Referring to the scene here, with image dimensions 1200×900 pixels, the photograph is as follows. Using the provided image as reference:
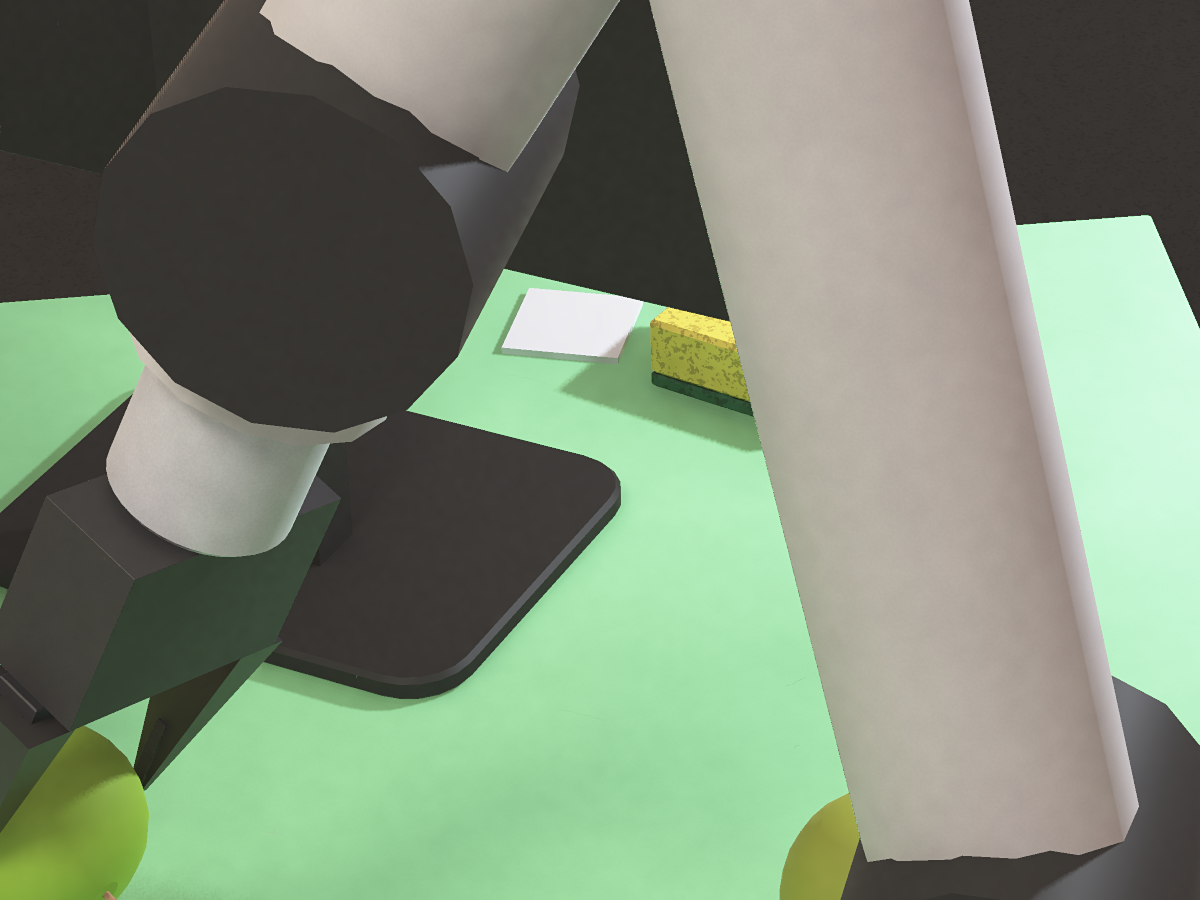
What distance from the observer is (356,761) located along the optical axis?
5.041ft

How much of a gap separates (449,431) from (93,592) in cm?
50.4

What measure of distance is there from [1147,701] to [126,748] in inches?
17.63

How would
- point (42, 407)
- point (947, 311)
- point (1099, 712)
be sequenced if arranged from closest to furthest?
point (947, 311) → point (1099, 712) → point (42, 407)

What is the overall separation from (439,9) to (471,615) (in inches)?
21.25

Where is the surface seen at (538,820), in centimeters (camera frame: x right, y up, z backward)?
(-2.2, -13.3, -150.4)

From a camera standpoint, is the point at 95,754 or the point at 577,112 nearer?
the point at 95,754

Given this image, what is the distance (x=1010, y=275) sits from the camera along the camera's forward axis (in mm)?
1118

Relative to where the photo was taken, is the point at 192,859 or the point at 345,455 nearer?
the point at 192,859

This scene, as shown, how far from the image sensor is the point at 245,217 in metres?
1.120

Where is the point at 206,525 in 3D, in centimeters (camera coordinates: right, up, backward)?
(-11.4, -2.2, -121.1)

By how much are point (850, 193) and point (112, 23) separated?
0.559m

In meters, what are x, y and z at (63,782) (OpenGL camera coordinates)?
(-0.166, -0.103, -1.294)

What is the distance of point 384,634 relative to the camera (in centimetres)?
158.7

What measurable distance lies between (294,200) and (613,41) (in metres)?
0.373

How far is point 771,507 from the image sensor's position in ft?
5.480

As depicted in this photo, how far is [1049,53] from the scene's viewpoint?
3.990 meters

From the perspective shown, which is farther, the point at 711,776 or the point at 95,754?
the point at 711,776

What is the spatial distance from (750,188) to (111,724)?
549 millimetres

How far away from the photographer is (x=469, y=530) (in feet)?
5.396

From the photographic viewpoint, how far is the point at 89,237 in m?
3.745

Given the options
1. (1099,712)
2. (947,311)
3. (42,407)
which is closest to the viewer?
(947,311)

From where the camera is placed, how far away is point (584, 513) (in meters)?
1.653
